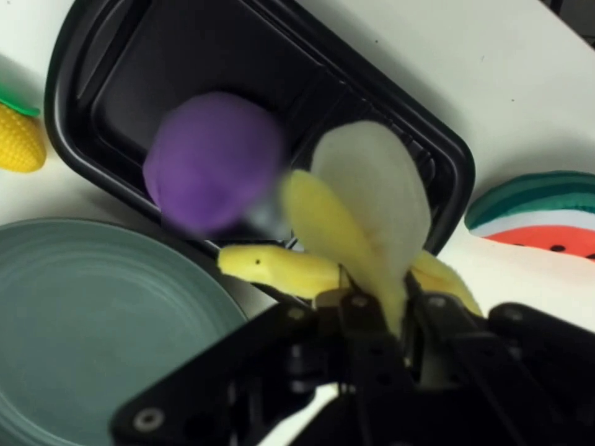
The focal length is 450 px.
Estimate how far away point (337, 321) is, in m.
0.12
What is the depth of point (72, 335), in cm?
34.6
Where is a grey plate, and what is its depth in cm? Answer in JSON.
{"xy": [62, 310], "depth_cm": 33.7}
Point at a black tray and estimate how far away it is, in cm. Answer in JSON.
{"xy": [148, 51], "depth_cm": 26.9}
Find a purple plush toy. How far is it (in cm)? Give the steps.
Pixel: (214, 163)
Edge pixels: (181, 227), (244, 100)
Size in pixels = √((244 - 181)² + (227 - 100)²) = 142 px
True size ≈ 7.9 cm
Distance from the camera = focal length · true size / size in pixels = 450 · 7.9 / 142 = 25.0 cm
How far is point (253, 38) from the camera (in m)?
0.27
